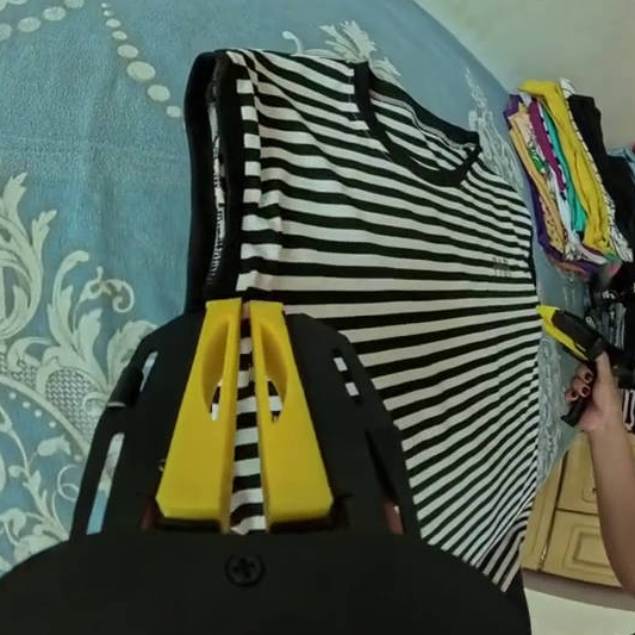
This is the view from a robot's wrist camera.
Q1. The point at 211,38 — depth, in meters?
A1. About 0.228 m.

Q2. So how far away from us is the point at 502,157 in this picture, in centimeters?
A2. The point at 502,157 sits about 63.1 cm away.

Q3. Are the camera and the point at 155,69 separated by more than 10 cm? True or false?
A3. True

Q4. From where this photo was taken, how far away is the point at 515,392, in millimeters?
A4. Its depth is about 501 mm.

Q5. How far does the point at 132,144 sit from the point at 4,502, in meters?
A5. Approximately 0.242 m.

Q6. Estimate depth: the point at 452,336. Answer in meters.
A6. Its depth is about 0.380 m.

